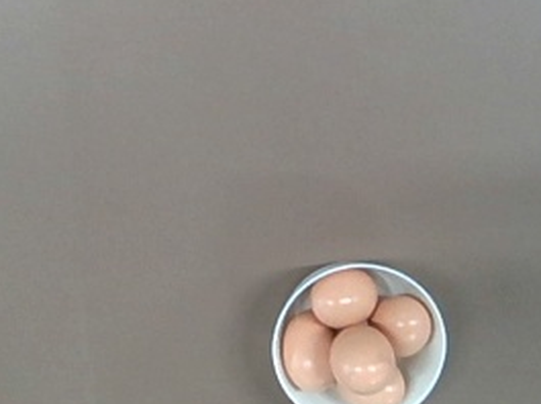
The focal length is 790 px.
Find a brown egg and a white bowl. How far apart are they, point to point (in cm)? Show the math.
Brown egg: at (401, 317), depth ≈ 53.0 cm
White bowl: at (423, 368), depth ≈ 54.9 cm
Difference in the image plane ≈ 4.5 cm
Depth difference = 54.9 - 53.0 = 1.9 cm
Straight-line distance = √(difference in the image plane² + depth difference²) = √(4.5² + 1.9²) = 4.9 cm
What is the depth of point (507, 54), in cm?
55.2
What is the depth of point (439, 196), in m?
0.57
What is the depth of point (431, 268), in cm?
57.4
